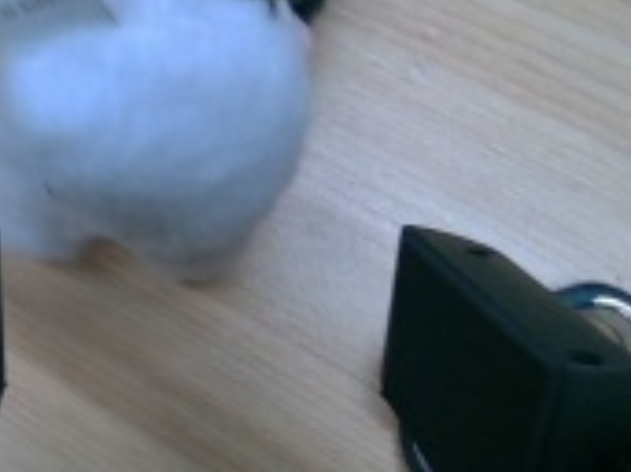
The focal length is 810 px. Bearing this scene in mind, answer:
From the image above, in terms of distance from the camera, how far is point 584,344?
0.081 metres

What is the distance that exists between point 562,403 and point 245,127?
0.176 ft

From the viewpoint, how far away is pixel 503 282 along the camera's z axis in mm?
93

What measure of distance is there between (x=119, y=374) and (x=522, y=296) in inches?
3.05

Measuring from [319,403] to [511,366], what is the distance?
2.64 inches

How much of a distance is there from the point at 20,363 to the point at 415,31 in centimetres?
10.4

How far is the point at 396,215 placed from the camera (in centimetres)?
16.0

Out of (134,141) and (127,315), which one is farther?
(127,315)

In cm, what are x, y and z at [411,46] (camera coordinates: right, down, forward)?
(1.8, -3.9, 17.2)

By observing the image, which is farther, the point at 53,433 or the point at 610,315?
the point at 610,315

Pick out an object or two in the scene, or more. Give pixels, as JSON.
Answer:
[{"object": "keyring", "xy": [621, 326]}]

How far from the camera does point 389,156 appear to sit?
163 millimetres

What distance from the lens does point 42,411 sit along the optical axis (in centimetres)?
13.5

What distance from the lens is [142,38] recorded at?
0.338ft

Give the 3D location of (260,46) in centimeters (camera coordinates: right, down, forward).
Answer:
(-0.8, -2.6, 11.1)

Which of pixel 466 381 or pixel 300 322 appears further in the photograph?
pixel 300 322

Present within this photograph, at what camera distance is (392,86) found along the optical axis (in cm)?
16.9

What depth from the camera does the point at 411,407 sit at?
0.332 ft
